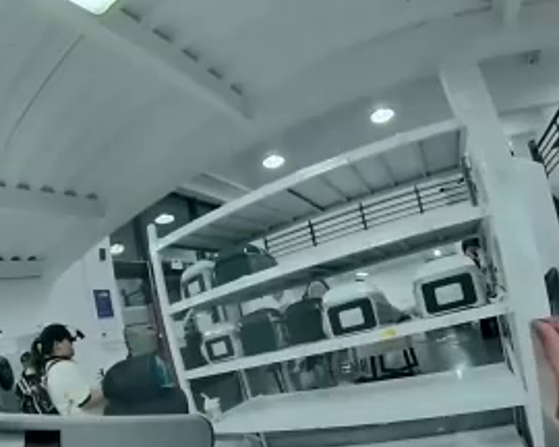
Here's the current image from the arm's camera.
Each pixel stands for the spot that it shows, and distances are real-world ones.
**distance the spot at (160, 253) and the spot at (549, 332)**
~2.36 m

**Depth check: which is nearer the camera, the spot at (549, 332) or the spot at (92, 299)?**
The spot at (549, 332)

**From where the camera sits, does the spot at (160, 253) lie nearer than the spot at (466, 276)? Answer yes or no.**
No

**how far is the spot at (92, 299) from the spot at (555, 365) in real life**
~5.64 m

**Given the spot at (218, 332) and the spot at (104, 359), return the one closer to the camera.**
The spot at (218, 332)

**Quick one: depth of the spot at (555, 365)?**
~0.97 m

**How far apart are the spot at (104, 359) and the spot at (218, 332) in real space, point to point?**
~3.54 m

